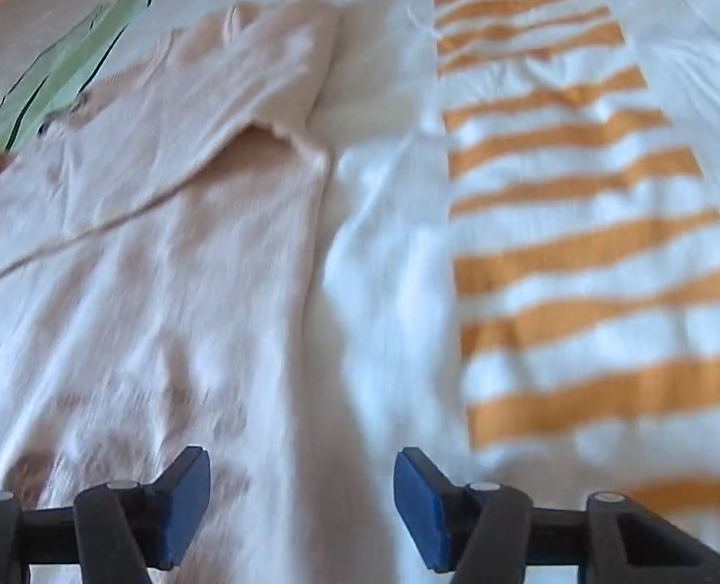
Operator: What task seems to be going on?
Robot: The gripper seems to be folding or handling a piece of clothing laid out on fabric.
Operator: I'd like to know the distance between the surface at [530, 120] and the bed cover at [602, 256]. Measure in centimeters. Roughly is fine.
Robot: Best guess: 7 cm.
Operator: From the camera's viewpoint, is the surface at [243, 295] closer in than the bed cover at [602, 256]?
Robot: No.
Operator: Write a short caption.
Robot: Gripper fingers over a pale pink garment on white and orange-striped fabric.
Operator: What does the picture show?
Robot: A pale pinkish long-sleeved garment lies on white fabric with orange stripes and a bit of green, with two dark gripper fingers with blue pads at the bottom edge.
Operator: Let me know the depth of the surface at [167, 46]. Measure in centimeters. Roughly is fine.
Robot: The camera is 36 cm from the surface at [167, 46].
